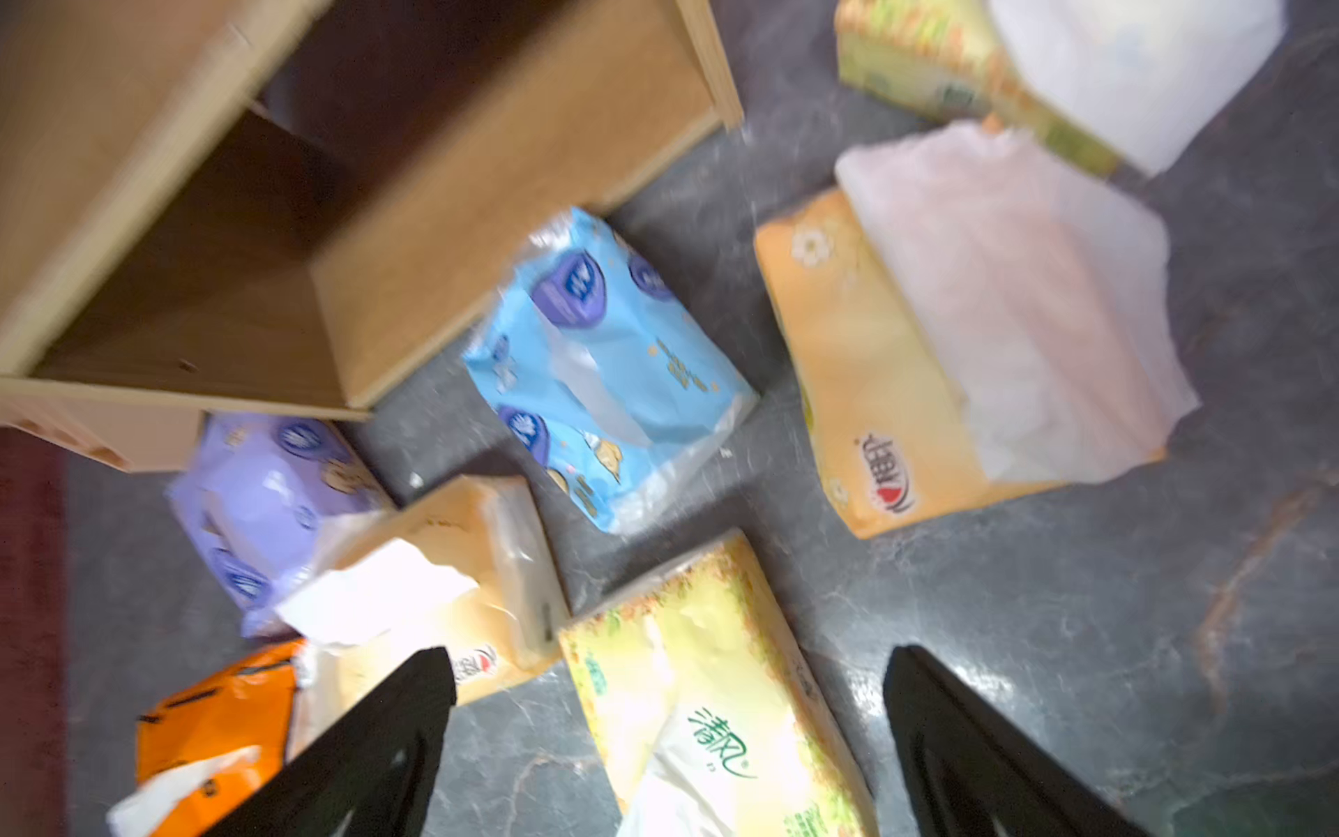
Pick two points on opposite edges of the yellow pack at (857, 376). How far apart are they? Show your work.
Real span: about 12.4 cm
Edge pixels: (754, 240), (960, 510)
Apparent span = sqrt((960 - 754)^2 + (510 - 240)^2) = 340 px
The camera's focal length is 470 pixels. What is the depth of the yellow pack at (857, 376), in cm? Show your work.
Distance from the camera = focal length * real span / apparent span = 470 * 12.4 / 340 = 17.1 cm
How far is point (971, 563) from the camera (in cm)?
20.1
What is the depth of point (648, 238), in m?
0.275
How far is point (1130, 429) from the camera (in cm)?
13.9
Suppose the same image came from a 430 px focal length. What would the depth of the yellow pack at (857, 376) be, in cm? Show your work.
Distance from the camera = focal length * real span / apparent span = 430 * 12.4 / 340 = 15.7 cm
